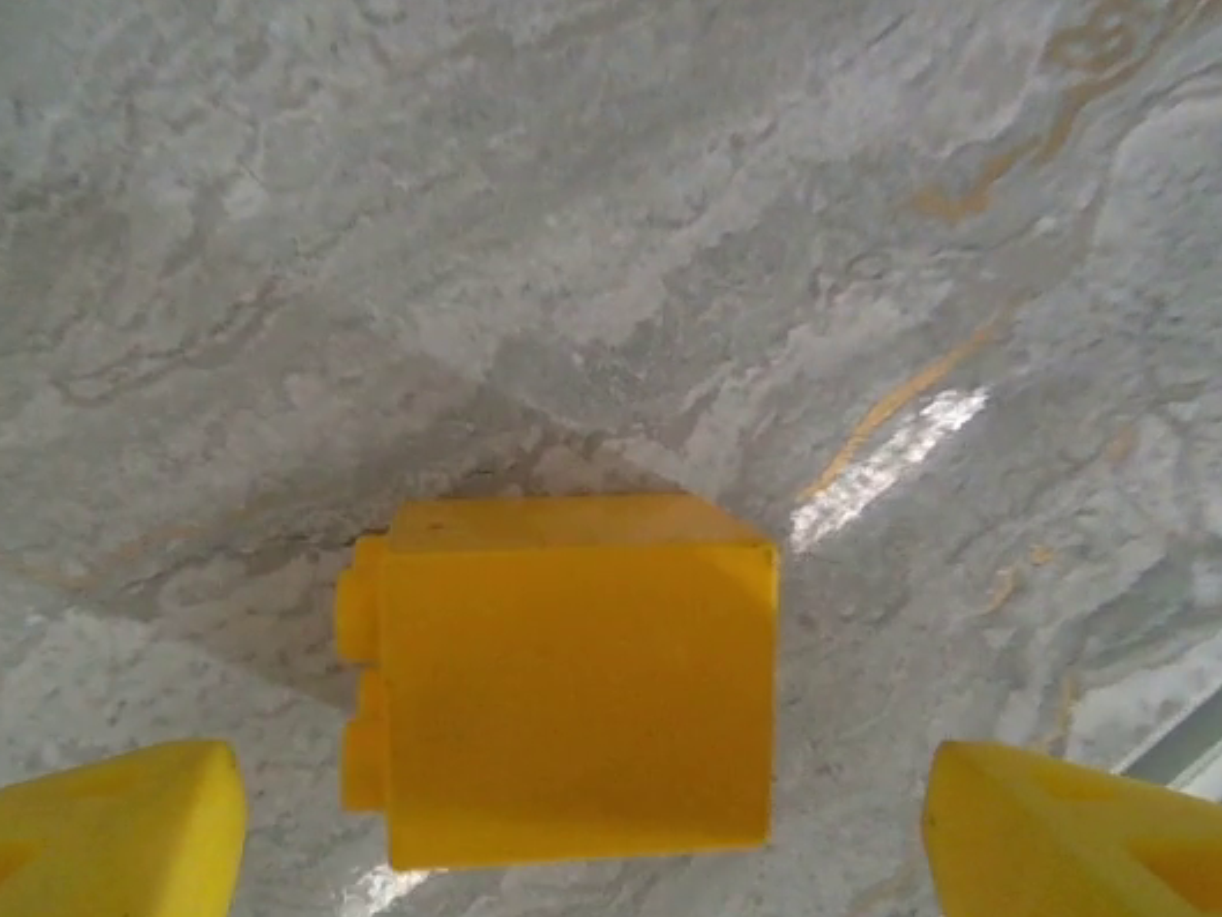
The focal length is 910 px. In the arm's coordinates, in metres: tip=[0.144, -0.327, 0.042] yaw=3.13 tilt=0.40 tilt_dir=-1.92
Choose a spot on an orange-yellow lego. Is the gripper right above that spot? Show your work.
Orange-yellow lego: pixel (571, 671)
Going straight down, the gripper lands at: (582, 792)
Gap right in the image ≈ -0.001 m
Gap up in the image ≈ 0.013 m
Image right, in the arm's axes = (cos(yaw), sin(yaw)) = (cos(3.13), sin(3.13)) = (-1.000, 0.012)
Image up, in the arm's axes = (-sin(yaw), cos(yaw)) = (-0.012, -1.000)
Move = gap right × image right + gap up × image up = -0.001 × (-1.000, 0.012) + 0.013 × (-0.012, -1.000) = (0.001, -0.013) m
Goal = tip + move = (0.144, -0.327) + (0.001, -0.013) = (0.145, -0.340) m
Length of the move = √(0.001² + (-0.013)²) = 0.013 m
Lined up (within 0.02 m)? 0.013 < 0.02, so yes
